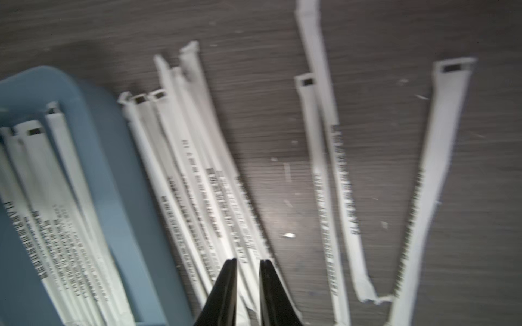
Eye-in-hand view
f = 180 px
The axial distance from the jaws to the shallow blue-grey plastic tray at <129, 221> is 0.04m.
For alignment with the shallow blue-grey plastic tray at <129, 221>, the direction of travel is left.
